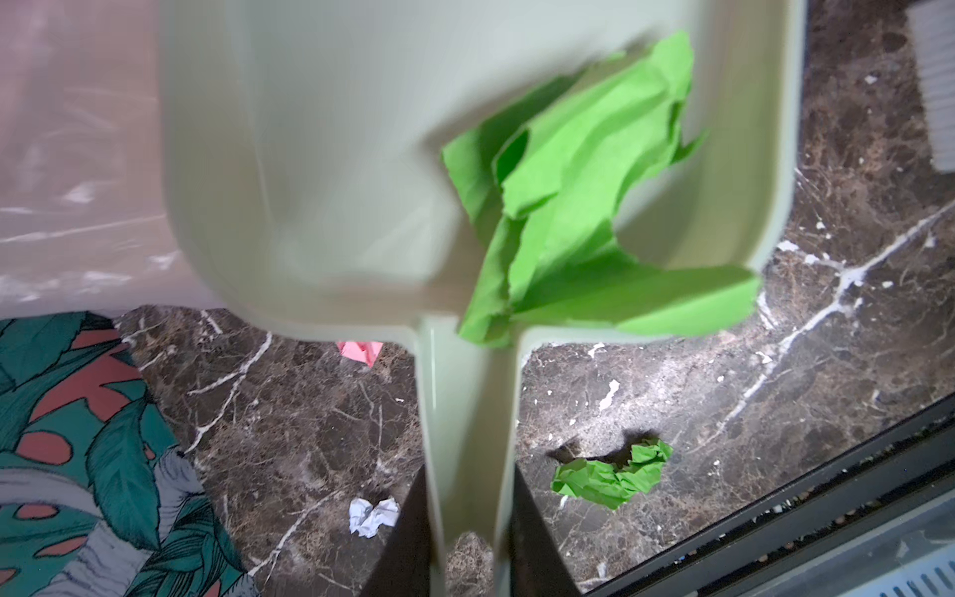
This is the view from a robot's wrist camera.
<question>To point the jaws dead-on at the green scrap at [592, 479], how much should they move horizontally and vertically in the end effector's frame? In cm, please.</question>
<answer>11.9 centimeters to the right, then 20.4 centimeters down.</answer>
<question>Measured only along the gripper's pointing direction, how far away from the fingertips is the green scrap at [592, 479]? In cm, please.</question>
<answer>14.4 centimeters.</answer>
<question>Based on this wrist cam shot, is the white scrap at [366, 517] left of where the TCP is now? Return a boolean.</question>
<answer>True</answer>
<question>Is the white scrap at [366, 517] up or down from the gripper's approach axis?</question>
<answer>Down.</answer>
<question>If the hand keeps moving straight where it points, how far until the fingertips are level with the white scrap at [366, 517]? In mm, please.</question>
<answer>157 millimeters.</answer>
